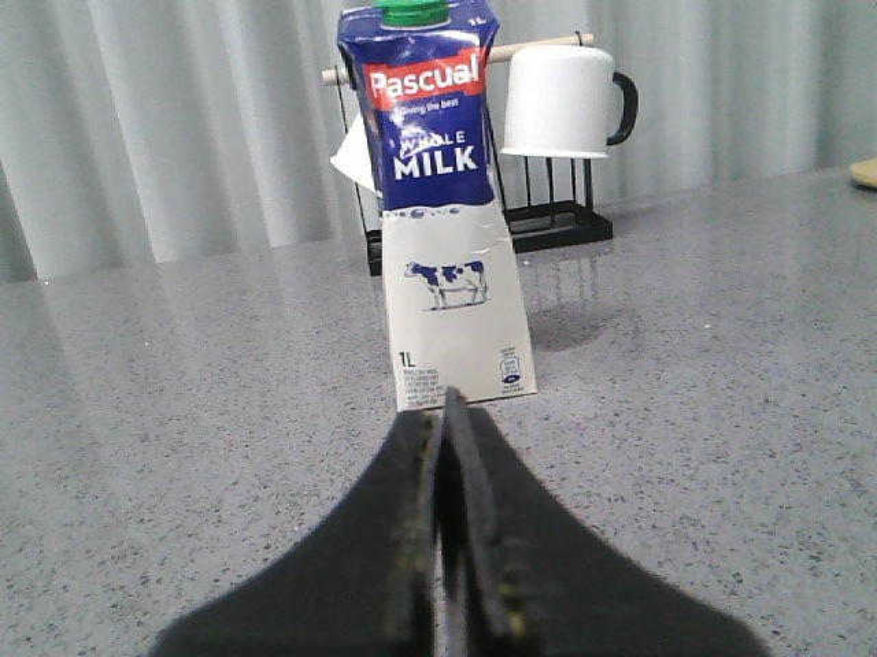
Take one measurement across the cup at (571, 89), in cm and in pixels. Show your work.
Physical size ≈ 8.5 cm
Edges: (568, 156), (574, 46)
Apparent size = √((574 − 568)² + (156 − 46)²) = 110 px
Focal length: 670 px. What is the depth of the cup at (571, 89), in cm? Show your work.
Distance from the camera = focal length × physical size ÷ apparent size = 670 × 8.5 ÷ 110 = 51.8 cm
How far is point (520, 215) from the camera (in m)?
0.700
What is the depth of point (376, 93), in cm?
29.7
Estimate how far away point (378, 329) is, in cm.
47.7
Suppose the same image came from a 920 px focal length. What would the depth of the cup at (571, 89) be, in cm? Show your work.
Distance from the camera = focal length × physical size ÷ apparent size = 920 × 8.5 ÷ 110 = 71.1 cm
